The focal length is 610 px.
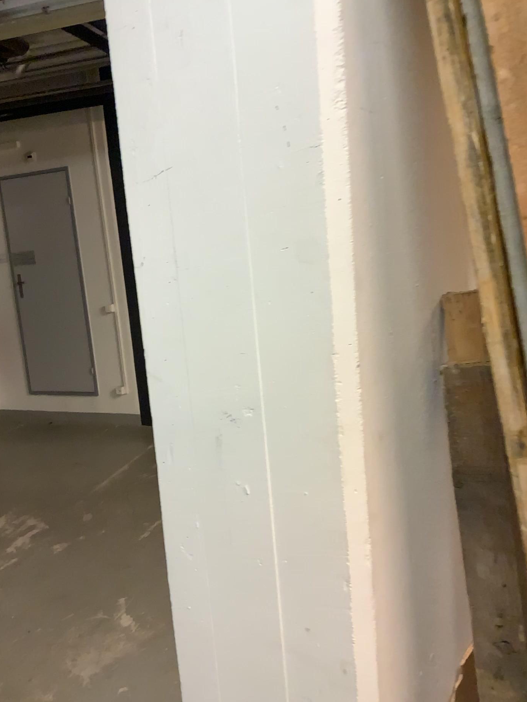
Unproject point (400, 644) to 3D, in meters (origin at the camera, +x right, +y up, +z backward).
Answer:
(0.20, -0.43, -0.90)

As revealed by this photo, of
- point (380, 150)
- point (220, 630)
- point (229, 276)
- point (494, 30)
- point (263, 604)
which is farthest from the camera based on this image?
point (220, 630)

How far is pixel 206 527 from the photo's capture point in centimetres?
96

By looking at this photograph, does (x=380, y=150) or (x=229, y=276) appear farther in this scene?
(x=229, y=276)

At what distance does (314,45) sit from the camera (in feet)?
2.27

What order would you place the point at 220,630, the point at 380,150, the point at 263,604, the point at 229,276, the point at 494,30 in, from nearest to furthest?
1. the point at 494,30
2. the point at 380,150
3. the point at 229,276
4. the point at 263,604
5. the point at 220,630

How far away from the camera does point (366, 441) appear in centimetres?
79

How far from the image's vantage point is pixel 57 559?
3272 mm

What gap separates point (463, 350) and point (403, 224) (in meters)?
0.22

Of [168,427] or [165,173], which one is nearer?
[165,173]

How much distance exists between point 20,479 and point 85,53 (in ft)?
9.78

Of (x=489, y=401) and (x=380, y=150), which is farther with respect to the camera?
(x=489, y=401)

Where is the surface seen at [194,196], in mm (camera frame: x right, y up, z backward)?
(-96, 217, -850)

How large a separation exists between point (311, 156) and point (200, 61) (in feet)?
0.72

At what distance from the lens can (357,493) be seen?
0.79m

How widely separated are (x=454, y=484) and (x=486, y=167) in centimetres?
51

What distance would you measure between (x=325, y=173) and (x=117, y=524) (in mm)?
3307

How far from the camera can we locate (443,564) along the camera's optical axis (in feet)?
3.36

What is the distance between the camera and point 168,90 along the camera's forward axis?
85cm

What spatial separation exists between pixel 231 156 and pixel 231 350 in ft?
0.86

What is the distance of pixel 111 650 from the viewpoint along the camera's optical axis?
8.12 feet

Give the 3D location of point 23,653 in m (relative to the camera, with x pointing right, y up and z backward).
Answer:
(-0.98, -1.24, -2.51)

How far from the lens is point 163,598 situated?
110 inches
